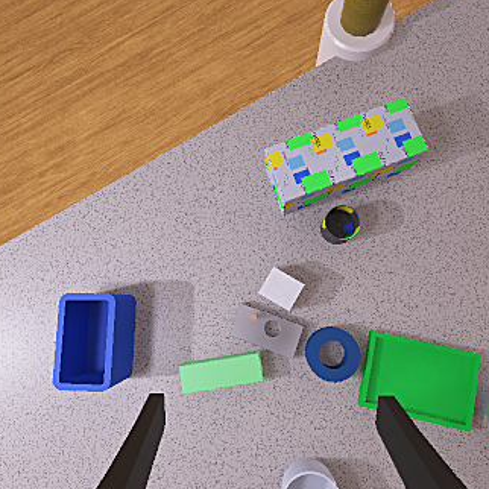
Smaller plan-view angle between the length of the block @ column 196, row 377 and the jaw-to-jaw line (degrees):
10°
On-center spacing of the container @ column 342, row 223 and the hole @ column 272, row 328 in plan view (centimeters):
14.6 cm
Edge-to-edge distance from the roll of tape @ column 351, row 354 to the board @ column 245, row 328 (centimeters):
1.0 cm
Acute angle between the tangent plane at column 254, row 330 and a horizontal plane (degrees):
0°
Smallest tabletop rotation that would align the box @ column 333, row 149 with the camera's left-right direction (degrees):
19°
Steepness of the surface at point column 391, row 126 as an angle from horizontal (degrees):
0°
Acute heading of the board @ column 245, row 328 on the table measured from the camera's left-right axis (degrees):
20°
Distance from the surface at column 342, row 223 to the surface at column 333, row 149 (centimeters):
9.3 cm
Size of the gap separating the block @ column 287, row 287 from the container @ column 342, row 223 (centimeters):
6.3 cm
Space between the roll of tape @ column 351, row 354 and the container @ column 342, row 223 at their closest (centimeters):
10.1 cm
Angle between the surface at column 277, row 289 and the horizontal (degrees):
0°
